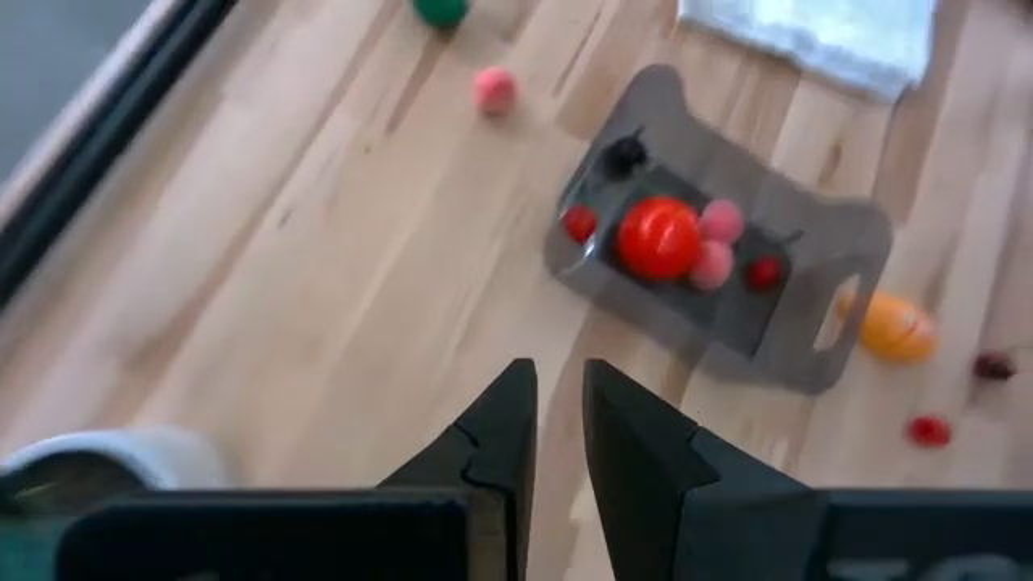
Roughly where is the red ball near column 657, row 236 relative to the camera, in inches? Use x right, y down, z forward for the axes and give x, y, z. (3.6, -1.5, 13.5)
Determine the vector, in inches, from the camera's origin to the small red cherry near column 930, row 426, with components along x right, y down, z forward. (12.1, 3.9, 15.2)
